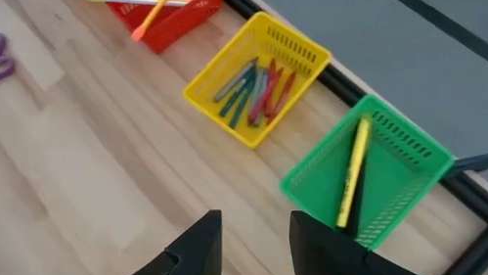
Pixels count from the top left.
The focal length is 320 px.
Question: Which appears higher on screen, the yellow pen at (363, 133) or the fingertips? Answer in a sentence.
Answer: The yellow pen at (363, 133) is higher in the image.

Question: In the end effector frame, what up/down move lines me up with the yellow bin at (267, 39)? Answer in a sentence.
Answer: In the wrist camera image, the vertical offset of the yellow bin at (267, 39) from the gripper's pointing line is 6.7 centimeters up.

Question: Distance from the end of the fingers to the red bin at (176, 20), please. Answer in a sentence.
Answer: Measured from the fingertips, the red bin at (176, 20) is 39.9 centimeters away.

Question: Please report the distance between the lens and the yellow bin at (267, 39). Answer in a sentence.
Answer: The distance between the lens and the yellow bin at (267, 39) is 42.6 centimeters.

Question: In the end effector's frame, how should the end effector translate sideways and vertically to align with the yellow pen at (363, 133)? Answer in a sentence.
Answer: The in-plane displacement from the gripper axis to the yellow pen at (363, 133) amounts to 14.6 centimeters right and 3.7 centimeters down.

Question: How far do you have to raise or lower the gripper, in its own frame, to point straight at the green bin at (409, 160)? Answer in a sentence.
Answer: For the arm to point straight at the green bin at (409, 160), its up/down shift in the gripper's own frame is 6.8 centimeters down.

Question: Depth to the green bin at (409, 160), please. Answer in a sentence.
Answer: The camera sees the green bin at (409, 160) at a depth of 37.4 centimeters.

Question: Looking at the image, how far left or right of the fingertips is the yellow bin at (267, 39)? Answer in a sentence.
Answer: For the fingers to line up with the yellow bin at (267, 39), the hand should shift 4.1 centimeters right.

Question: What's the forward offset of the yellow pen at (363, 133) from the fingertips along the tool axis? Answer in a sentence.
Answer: The gripper's remaining advance to be level with the yellow pen at (363, 133) is 26.5 centimeters.

